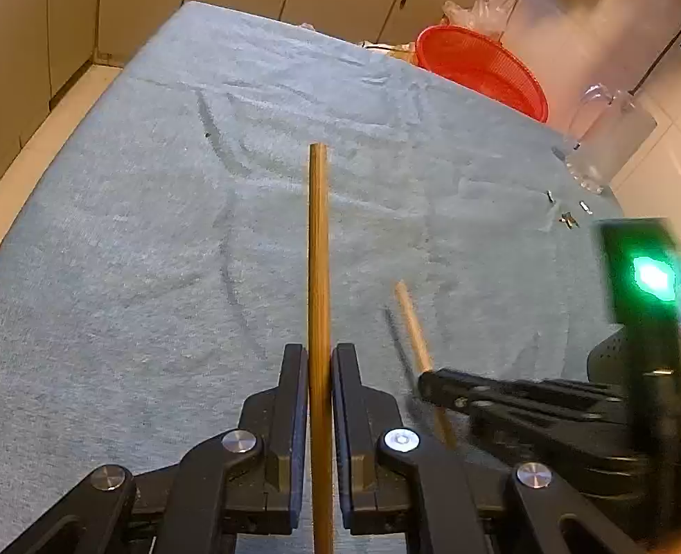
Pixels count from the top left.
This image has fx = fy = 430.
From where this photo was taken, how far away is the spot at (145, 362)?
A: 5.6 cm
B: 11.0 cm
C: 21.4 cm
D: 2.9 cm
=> C
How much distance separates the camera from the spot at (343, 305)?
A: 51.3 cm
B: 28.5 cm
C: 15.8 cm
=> B
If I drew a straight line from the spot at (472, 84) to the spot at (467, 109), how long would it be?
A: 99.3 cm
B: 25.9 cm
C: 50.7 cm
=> C
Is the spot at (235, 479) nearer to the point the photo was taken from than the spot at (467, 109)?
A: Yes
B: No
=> A
